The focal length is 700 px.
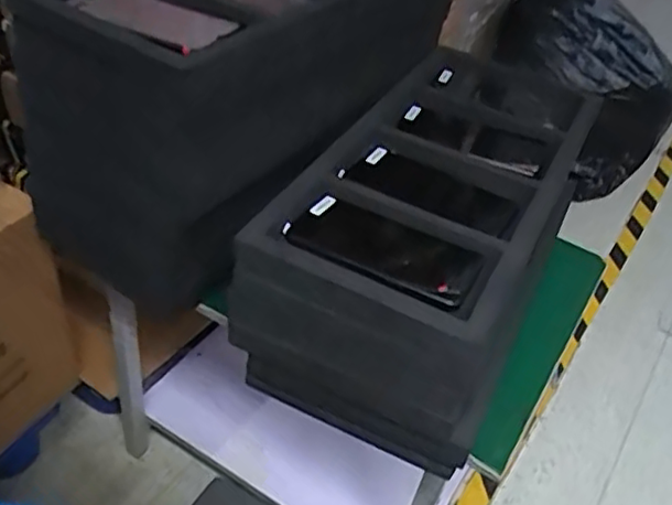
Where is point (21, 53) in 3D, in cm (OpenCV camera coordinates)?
(-29.6, -18.7, 65.6)

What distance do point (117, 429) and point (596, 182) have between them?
1418 mm

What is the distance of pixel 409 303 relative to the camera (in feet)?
1.80

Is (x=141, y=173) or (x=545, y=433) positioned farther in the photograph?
(x=545, y=433)

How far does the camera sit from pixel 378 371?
23.04 inches

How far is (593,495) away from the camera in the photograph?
1.23 meters

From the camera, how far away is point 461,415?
565 mm

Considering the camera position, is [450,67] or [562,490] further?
[562,490]

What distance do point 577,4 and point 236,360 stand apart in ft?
4.95

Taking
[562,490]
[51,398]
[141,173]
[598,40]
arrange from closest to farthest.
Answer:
[141,173], [51,398], [562,490], [598,40]

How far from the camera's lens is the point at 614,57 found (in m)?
1.98

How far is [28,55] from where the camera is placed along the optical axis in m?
0.66

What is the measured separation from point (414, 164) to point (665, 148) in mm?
1776

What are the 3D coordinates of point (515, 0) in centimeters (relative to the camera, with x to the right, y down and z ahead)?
(55.4, -77.8, 215.7)

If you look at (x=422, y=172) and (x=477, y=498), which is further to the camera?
(x=477, y=498)

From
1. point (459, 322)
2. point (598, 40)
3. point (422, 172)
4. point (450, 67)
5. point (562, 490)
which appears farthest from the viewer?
point (598, 40)

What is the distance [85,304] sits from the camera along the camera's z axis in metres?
1.14

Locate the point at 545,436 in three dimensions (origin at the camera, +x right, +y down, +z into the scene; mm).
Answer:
(394, 344, 1310)

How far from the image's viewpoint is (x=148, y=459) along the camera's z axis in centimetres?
118.1

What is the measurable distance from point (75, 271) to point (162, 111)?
656 millimetres

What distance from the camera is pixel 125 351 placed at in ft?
3.27

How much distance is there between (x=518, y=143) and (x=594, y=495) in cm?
73.8

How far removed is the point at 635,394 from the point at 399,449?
0.95 meters
